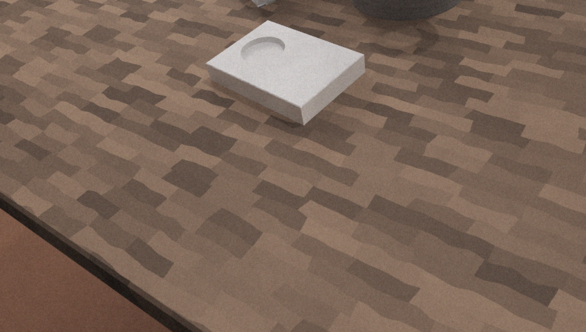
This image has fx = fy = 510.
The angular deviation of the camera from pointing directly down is 45 degrees.
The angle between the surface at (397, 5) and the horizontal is 83 degrees.
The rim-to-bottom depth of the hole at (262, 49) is 0.4 cm.
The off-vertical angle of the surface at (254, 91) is 0 degrees.
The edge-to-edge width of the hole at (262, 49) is 2.8 cm.
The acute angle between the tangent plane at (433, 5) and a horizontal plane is 82 degrees.
